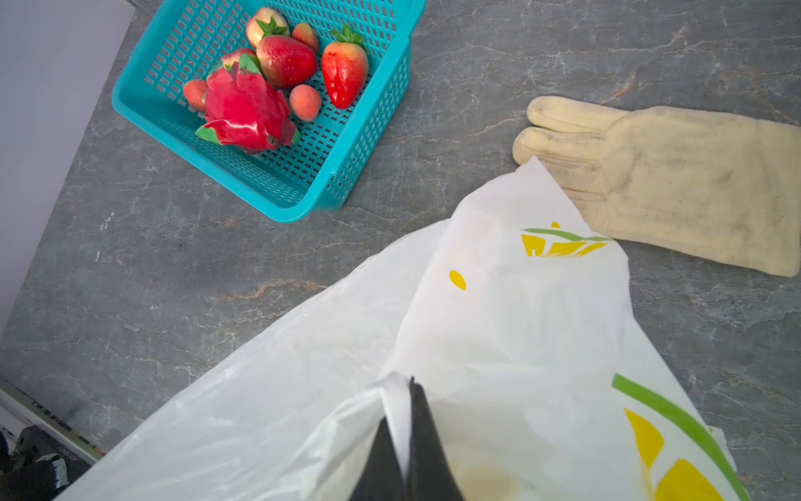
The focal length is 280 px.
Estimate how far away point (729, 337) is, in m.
0.249
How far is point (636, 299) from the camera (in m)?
0.270
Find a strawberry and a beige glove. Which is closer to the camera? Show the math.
Strawberry: at (343, 54), depth ~ 34.7 cm
Beige glove: at (680, 180), depth ~ 27.2 cm
Depths: 27.2 < 34.7
Closer to the camera: beige glove
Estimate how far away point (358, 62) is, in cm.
35.4
